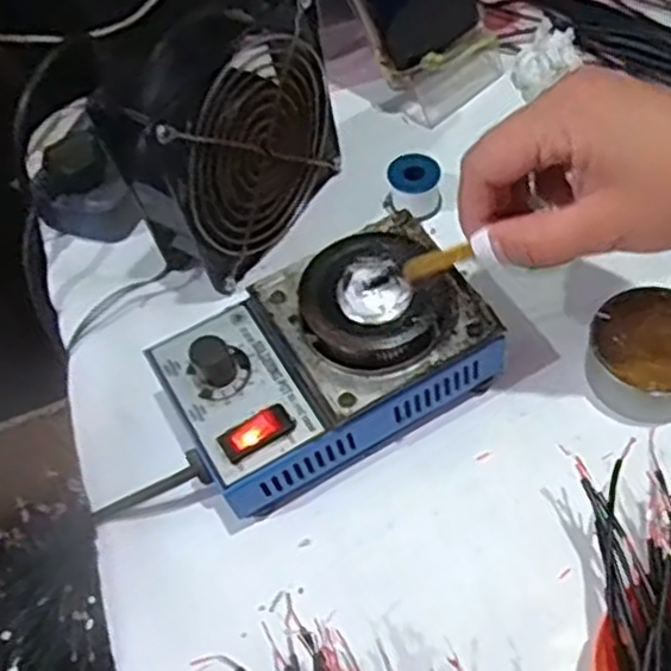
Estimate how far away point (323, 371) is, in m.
0.359
